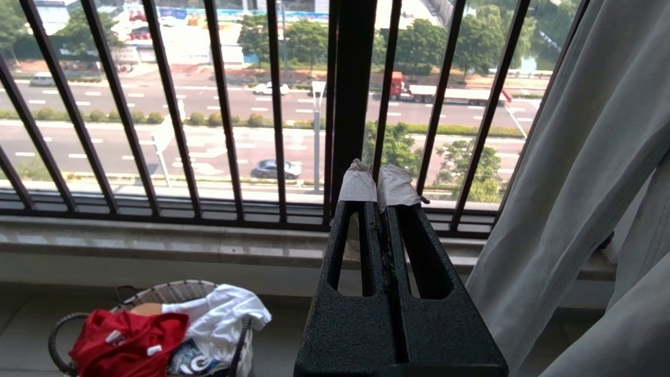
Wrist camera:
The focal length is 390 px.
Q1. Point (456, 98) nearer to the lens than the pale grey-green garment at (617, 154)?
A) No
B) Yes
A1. A)

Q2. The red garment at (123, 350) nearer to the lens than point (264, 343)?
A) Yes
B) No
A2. A)

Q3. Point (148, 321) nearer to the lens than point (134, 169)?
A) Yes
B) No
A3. A)

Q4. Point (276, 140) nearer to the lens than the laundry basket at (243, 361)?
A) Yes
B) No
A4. B)

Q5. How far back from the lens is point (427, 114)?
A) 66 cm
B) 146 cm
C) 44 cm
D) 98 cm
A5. D)

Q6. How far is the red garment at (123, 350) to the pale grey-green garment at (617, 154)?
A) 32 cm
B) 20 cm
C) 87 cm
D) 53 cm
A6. C)

